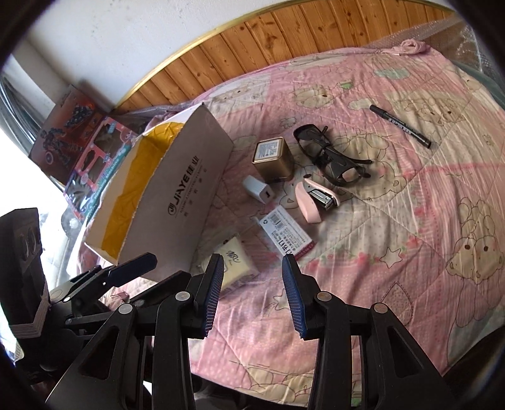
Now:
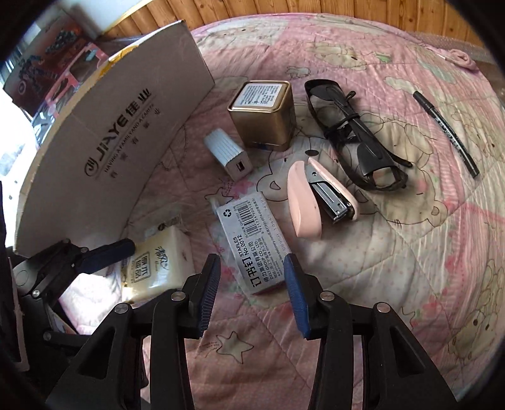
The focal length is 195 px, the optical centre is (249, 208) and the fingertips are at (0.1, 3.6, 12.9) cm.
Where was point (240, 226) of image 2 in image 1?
[273, 226]
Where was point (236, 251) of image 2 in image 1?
[275, 240]
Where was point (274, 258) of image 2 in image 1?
[296, 236]
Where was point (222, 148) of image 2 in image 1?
[254, 186]
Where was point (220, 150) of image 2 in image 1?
[253, 187]
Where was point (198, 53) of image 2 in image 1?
[218, 124]
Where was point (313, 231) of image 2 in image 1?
[315, 216]
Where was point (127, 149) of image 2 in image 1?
[191, 197]
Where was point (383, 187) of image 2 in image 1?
[351, 181]
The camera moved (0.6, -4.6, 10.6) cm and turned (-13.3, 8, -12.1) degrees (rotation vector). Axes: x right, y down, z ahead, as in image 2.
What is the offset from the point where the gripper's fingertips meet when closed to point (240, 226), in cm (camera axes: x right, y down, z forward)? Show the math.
In image 1: (273, 226)
Lens distortion: small
Without the rotation = (273, 226) rotated by (13.3, -8, 12.1) degrees = (246, 183)
Disparity in y = 183 − 226 = -43 px
Pixels from centre = 183 − 208 = -25 px
Depth = (focal length × move down − pixels from centre × move ahead) ÷ disparity = (195 × (-4.6) − (-25) × 10.6) ÷ (-43) = (-897 − (-265)) ÷ (-43) = -632 ÷ (-43) = 14.7 cm
Right of the camera = (x − centre x) × depth ÷ focal length = (240 − 249) × 14.7 ÷ 195 = -0.7 cm
Down from the camera = (y − centre y) × depth ÷ focal length = (226 − 208) × 14.7 ÷ 195 = 1.4 cm
From the fingertips = (right, down, depth) − fingertips = (-0.7, 1.4, 14.7) − (0.1, 3.6, 12.9) = (-0.8, -2.2, 1.8) cm
Between the fingers? no
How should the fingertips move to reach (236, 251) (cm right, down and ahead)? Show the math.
In image 1: (275, 240)
Lens distortion: small
Without the rotation = (275, 240) rotated by (13.3, -8, 12.1) degrees = (245, 196)
Disparity in y = 196 − 251 = -55 px
Pixels from centre = 196 − 208 = -12 px
Depth = (focal length × move down − pixels from centre × move ahead) ÷ disparity = (195 × (-4.6) − (-12) × 10.6) ÷ (-55) = (-897 − (-127.2)) ÷ (-55) = -769.8 ÷ (-55) = 14.0 cm
Right of the camera = (x − centre x) × depth ÷ focal length = (236 − 249) × 14.0 ÷ 195 = -0.9 cm
Down from the camera = (y − centre y) × depth ÷ focal length = (251 − 208) × 14.0 ÷ 195 = 3.1 cm
From the fingertips = (right, down, depth) − fingertips = (-0.9, 3.1, 14.0) − (0.1, 3.6, 12.9) = (-1.0, -0.5, 1.1) cm
Between the fingers? maybe
